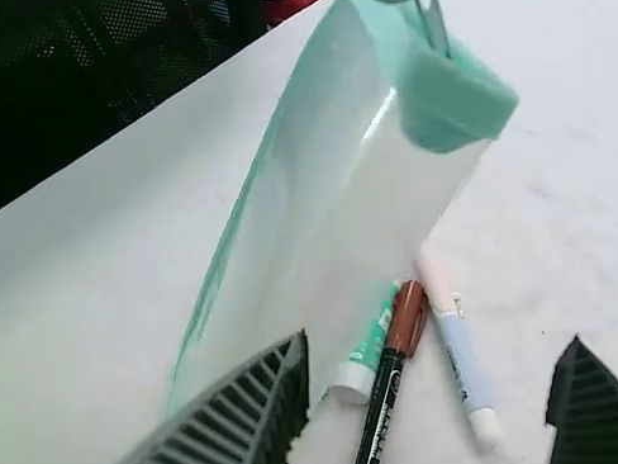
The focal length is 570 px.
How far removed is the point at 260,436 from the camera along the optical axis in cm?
9.9

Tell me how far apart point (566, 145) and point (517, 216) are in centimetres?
5.1

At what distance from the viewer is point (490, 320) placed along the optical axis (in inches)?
9.95

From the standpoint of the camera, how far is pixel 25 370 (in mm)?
307

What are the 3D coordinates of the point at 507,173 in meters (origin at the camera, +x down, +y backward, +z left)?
(-0.030, -0.294, -0.103)

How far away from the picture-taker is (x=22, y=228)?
36.5 cm

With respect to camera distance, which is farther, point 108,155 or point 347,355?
point 108,155

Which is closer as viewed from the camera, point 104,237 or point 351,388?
point 351,388

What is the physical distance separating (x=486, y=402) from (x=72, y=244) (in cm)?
25.1

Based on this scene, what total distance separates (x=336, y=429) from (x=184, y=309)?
0.342 feet

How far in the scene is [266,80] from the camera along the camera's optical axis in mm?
385

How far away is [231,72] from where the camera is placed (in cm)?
39.8

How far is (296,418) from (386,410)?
119mm

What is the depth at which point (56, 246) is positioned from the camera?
0.349 meters

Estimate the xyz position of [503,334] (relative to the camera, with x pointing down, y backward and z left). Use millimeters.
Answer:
(44, -248, -85)

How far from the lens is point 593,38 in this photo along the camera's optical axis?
33.2 centimetres
